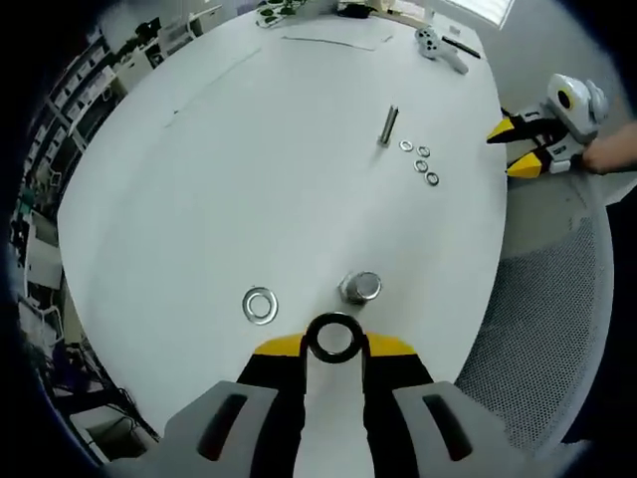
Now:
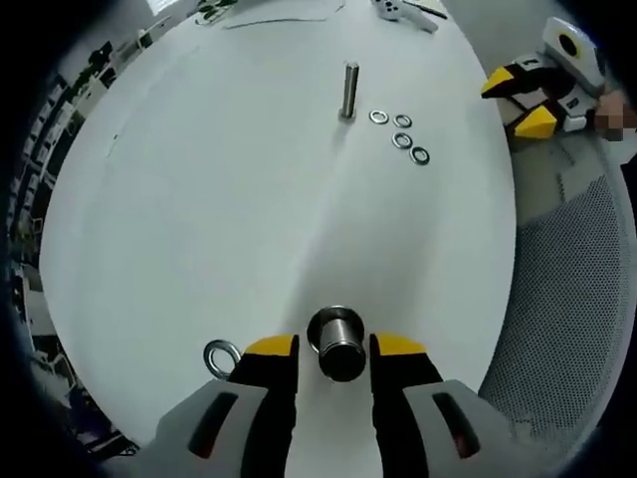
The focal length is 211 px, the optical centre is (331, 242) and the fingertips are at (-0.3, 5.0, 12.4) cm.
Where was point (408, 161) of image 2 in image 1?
[423, 183]
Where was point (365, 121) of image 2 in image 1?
[396, 148]
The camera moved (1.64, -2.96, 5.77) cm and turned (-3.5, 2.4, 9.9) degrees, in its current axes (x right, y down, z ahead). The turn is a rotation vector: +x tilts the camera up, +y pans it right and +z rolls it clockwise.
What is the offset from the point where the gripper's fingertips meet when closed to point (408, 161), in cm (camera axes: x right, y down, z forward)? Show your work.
Same point in image 1: (423, 183)
Lens distortion: small
Without the rotation = (423, 183) rotated by (3.5, -2.4, -9.9) degrees = (402, 156)
Disparity in x = 402 - 408 = -6 px, too small to triangulate
Depth by eye ~ 16.4 cm
Right of the camera ~ 6.7 cm
Down from the camera ~ -6.9 cm
Offset = (right, down, depth) - fingertips = (6.7, -6.9, 16.4) - (-0.3, 5.0, 12.4) = (7.0, -11.9, 4.0) cm
If I closed now, would that point be between the fingertips? no
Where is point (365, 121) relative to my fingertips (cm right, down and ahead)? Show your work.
Same point in image 1: (396, 148)
Lens distortion: too large to triangulate
Depth by eye ~ 17.2 cm
Right of the camera ~ 3.2 cm
Down from the camera ~ -11.2 cm
Offset = (right, down, depth) - fingertips = (3.2, -11.2, 17.2) - (-0.3, 5.0, 12.4) = (3.5, -16.2, 4.8) cm
If I closed now, would that point be between the fingertips? no
